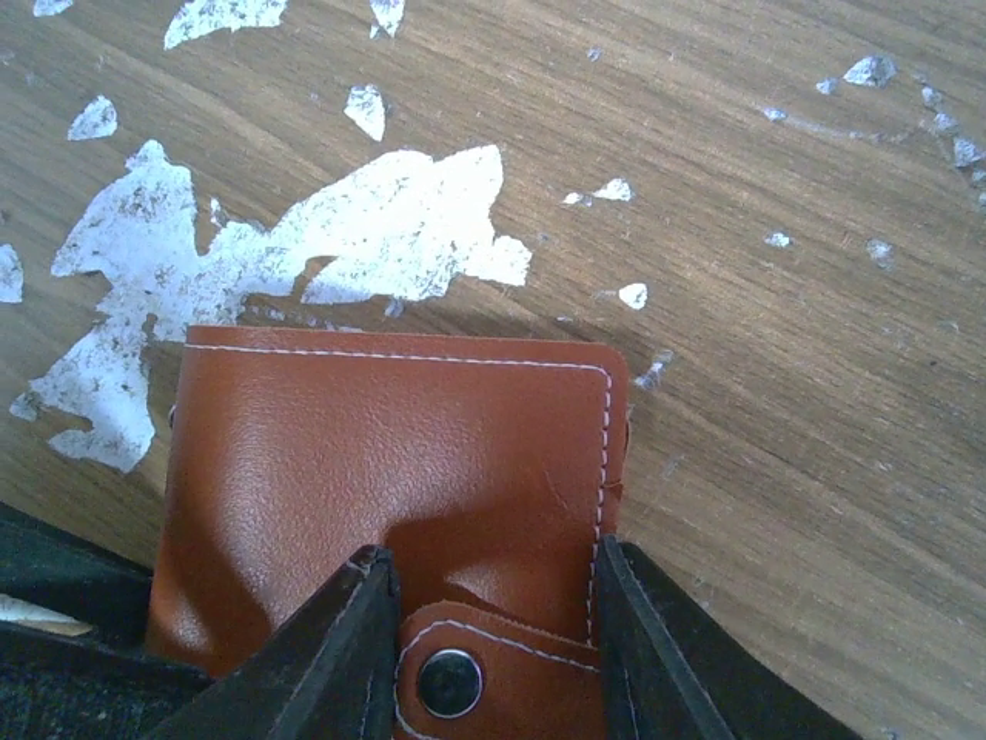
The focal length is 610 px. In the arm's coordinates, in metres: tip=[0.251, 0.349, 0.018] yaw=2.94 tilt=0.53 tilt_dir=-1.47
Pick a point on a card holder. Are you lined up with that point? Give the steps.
Card holder: at (387, 463)
Going straight down, the gripper lands at: (498, 579)
Offset right in the image ~ -0.016 m
Offset up in the image ~ 0.019 m
Image right, in the arm's axes = (cos(yaw), sin(yaw)) = (cos(2.94), sin(2.94)) = (-0.980, 0.200)
Image up, in the arm's axes = (-sin(yaw), cos(yaw)) = (-0.200, -0.980)
Move = offset right * image right + offset up * image up = -0.016 * (-0.980, 0.200) + 0.019 * (-0.200, -0.980) = (0.012, -0.022) m
Goal = tip + move = (0.251, 0.349) + (0.012, -0.022) = (0.263, 0.327) m
Length of the move = sqrt(0.012**2 + (-0.022)**2) = 0.025 m
Lined up (within 0.02 m)? 0.025 >= 0.02, so no
